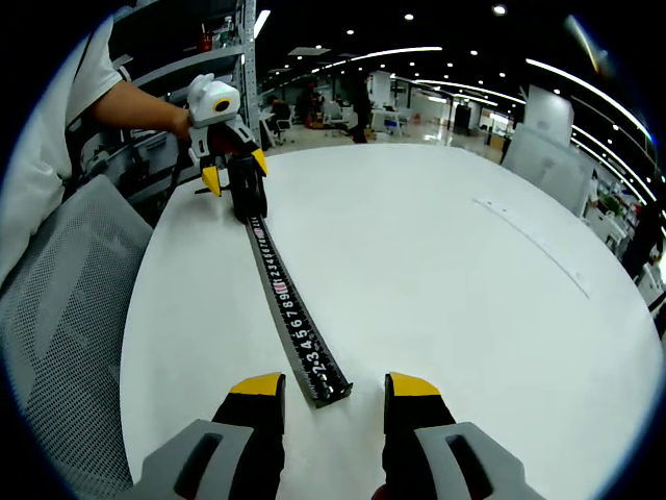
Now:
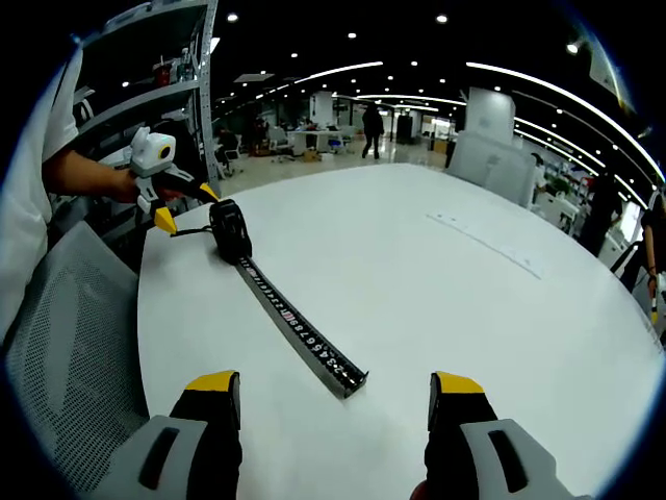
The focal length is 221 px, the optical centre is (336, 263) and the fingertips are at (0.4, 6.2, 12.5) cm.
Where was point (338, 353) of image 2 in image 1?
[324, 347]
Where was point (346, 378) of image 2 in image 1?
[323, 383]
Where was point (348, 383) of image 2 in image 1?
[324, 391]
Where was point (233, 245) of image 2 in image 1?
[248, 203]
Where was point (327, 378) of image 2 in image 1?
[301, 377]
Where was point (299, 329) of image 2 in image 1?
[287, 306]
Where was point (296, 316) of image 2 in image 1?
[289, 289]
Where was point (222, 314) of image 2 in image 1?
[215, 276]
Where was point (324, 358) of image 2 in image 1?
[305, 350]
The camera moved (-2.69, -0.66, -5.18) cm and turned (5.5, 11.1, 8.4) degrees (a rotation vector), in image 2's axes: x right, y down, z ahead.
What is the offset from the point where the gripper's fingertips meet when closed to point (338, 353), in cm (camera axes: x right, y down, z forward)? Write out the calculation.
Same point in image 1: (324, 347)
Lens distortion: small
Corrected for the turn = (324, 347) rotated by (-5.5, -11.1, -8.4) degrees = (294, 379)
Parallax in x = 294 - 338 = -44 px
Pixels from centre = 294 - 336 = -42 px
Depth = (focal length · move right - pixels from centre · move ahead) / parallax = (221 · (-2.69) - (-42) · (-5.18)) / (-44) = (-594.49 - 217.56) / (-44) = -812.05 / (-44) = 18.5 cm
Right of the camera ≈ 0.2 cm
Down from the camera ≈ 8.0 cm
From the fingertips = (right, down, depth) - fingertips = (0.2, 8.0, 18.5) - (0.4, 6.2, 12.5) = (-0.2, 1.8, 6.0) cm
Between the fingers? no
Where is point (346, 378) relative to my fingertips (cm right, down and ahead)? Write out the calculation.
Same point in image 1: (323, 383)
Lens distortion: significant, but it mostly cancels in the depth
Corrected for the turn = (323, 383) rotated by (-5.5, -11.1, -8.4) degrees = (298, 419)
Parallax in x = 298 - 346 = -48 px
Pixels from centre = 298 - 336 = -38 px
Depth = (focal length · move right - pixels from centre · move ahead) / parallax = (221 · (-2.69) - (-38) · (-5.18)) / (-48) = (-594.49 - 196.84) / (-48) = -791.33 / (-48) = 16.5 cm
Right of the camera ≈ 0.8 cm
Down from the camera ≈ 9.5 cm
From the fingertips = (right, down, depth) - fingertips = (0.8, 9.5, 16.5) - (0.4, 6.2, 12.5) = (0.4, 3.3, 4.0) cm
Between the fingers? no
